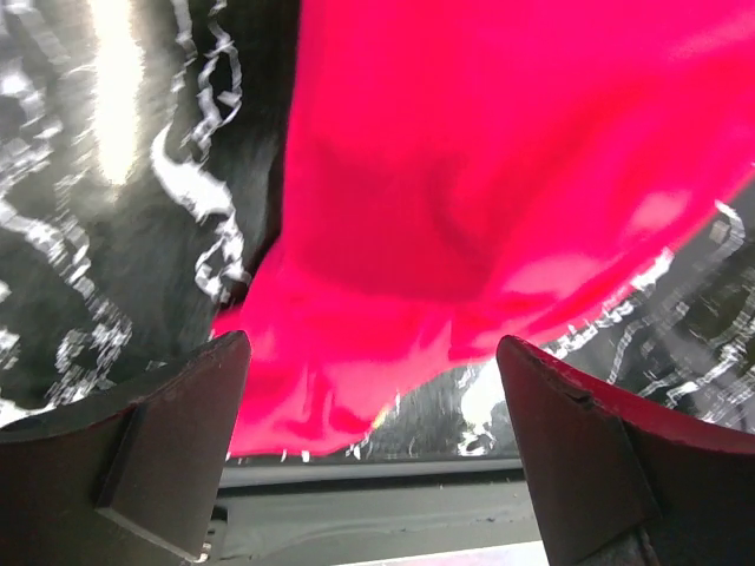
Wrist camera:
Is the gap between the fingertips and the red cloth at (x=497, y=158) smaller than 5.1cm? nope
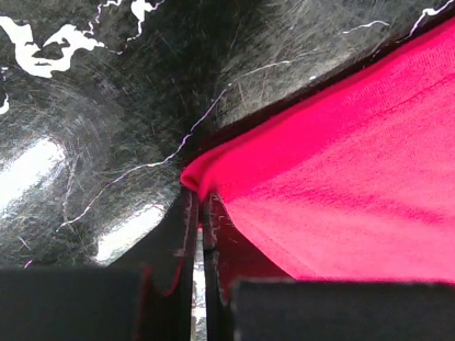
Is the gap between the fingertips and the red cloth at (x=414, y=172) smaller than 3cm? nope
